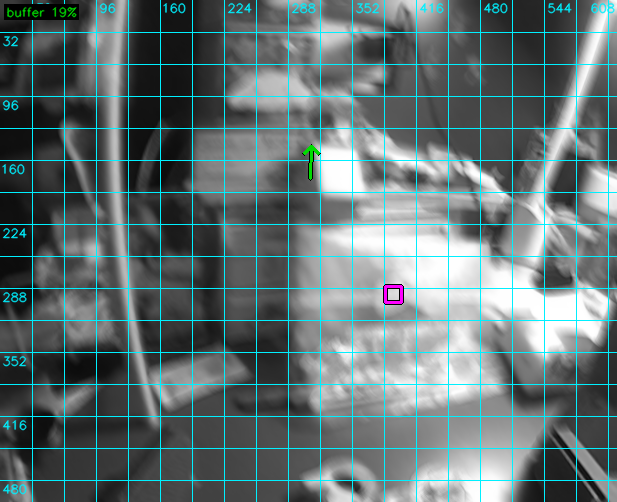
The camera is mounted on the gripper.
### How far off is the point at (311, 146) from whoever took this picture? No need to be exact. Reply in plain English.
Around 36cm.

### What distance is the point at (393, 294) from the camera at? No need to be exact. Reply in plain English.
About 37cm.

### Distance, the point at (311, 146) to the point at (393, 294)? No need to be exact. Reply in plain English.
Roughly 15cm.

